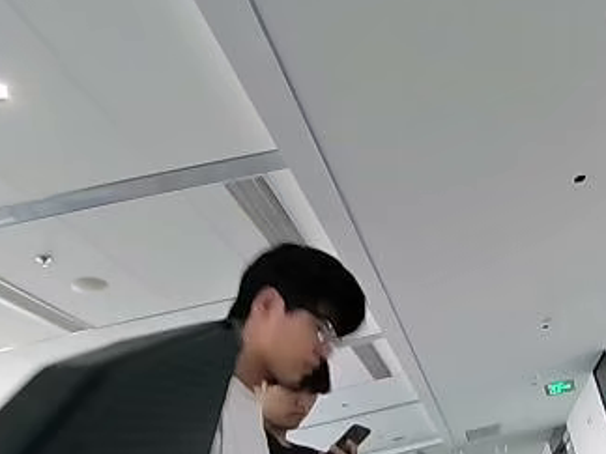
1. How far back from the lens is the spot at pixel (384, 14)?
About 4.4 feet
2. I want to know how far the spot at pixel (365, 30) is from the camera.
About 4.6 feet
3. How much distance separates the camera from the spot at pixel (242, 299)?
About 3.9 feet
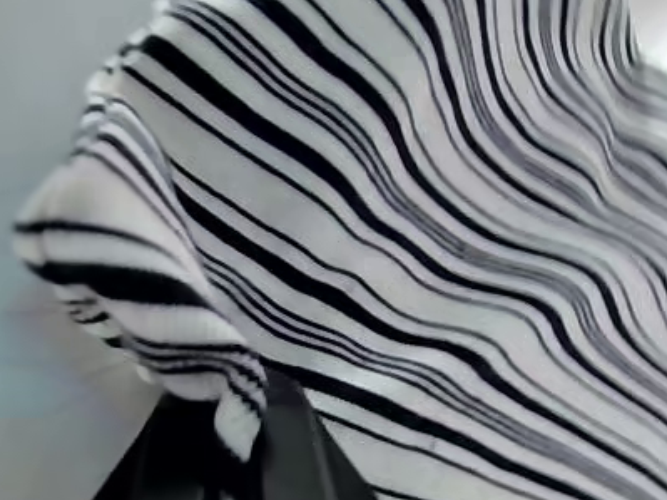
4. How far back from the lens is the spot at pixel (405, 474)?
About 0.4 feet
5. I want to know how far the spot at pixel (599, 484) is from the camera.
About 0.5 feet
6. How much distance separates the camera from the spot at pixel (412, 489)?
About 0.4 feet
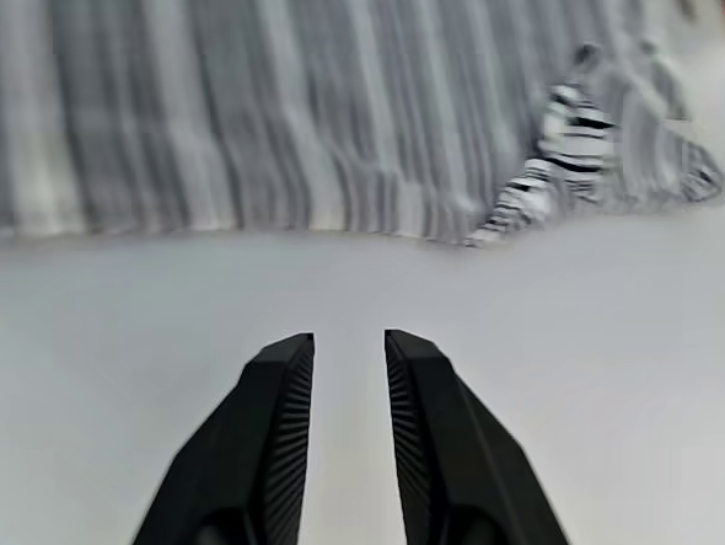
7. How far back from the lens is the spot at pixel (368, 197)?
About 0.6 feet
8. I want to know how far the spot at pixel (457, 159) is from the camera.
About 0.7 feet
9. How much distance separates the camera from the spot at pixel (302, 351)?
About 0.3 feet
